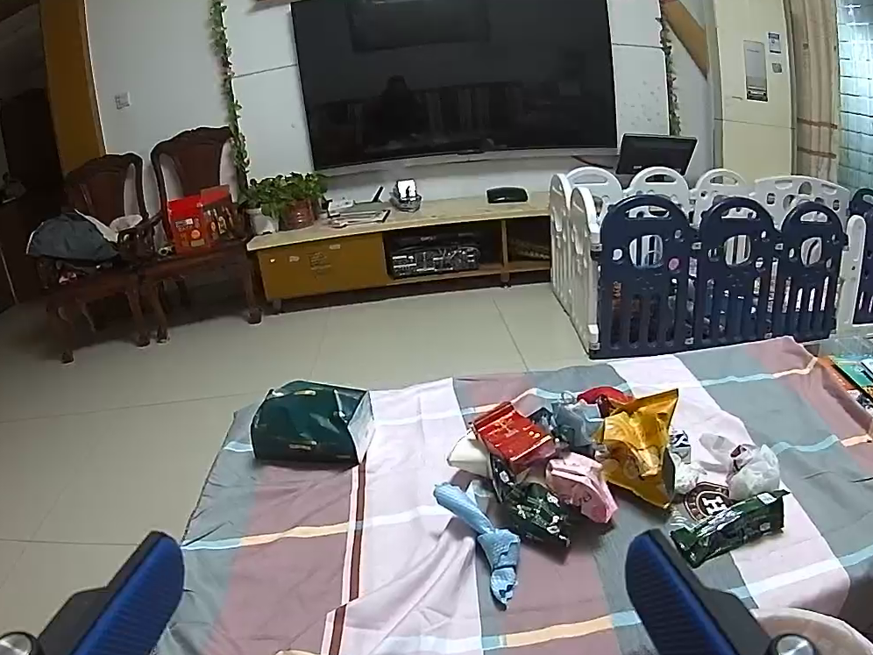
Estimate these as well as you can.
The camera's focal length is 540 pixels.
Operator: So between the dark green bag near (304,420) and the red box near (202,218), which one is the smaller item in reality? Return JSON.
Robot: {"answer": "dark green bag"}
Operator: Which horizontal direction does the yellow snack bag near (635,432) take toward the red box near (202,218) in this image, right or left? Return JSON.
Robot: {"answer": "left"}
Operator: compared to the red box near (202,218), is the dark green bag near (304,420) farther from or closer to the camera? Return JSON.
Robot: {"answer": "closer"}
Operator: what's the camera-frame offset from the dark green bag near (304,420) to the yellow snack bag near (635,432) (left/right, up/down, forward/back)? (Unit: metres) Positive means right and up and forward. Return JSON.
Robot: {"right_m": 0.407, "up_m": -0.009, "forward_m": -0.122}
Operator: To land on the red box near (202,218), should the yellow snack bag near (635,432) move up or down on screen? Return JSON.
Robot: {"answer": "up"}
